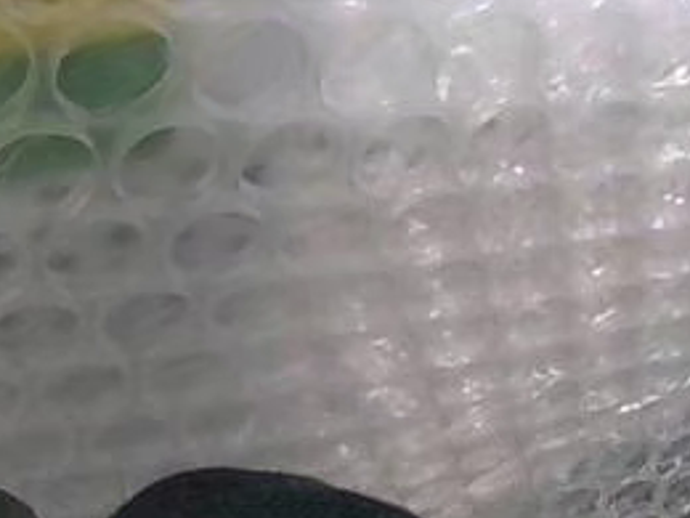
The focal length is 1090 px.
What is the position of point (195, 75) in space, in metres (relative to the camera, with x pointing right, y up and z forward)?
(-0.013, 0.015, 0.093)

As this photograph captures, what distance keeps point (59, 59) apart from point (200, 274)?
26mm

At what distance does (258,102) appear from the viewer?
0.318ft

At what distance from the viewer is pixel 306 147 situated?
0.10 m

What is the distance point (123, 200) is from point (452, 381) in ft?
0.16

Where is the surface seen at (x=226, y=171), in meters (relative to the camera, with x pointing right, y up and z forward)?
(-0.011, 0.008, 0.100)

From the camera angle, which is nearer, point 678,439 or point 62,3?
point 62,3

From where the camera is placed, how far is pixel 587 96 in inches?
4.30

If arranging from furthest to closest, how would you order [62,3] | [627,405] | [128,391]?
[627,405], [128,391], [62,3]

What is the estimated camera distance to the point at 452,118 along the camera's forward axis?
0.10 m

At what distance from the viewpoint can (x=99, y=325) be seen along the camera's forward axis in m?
0.10

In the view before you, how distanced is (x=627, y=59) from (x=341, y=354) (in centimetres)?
4.2

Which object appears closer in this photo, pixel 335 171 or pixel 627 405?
pixel 335 171

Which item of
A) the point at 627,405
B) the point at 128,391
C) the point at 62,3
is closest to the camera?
the point at 62,3

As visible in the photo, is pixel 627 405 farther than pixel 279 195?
Yes

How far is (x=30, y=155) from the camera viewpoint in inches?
3.66

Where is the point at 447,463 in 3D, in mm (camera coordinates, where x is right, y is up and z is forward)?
(13, -26, 140)

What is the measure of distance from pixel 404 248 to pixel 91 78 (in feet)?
0.13

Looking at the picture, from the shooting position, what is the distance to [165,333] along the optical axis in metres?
0.11

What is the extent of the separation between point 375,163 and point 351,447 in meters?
0.04

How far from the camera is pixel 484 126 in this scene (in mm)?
107

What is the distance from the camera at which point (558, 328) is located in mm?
132

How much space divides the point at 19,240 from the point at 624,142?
6.1 cm
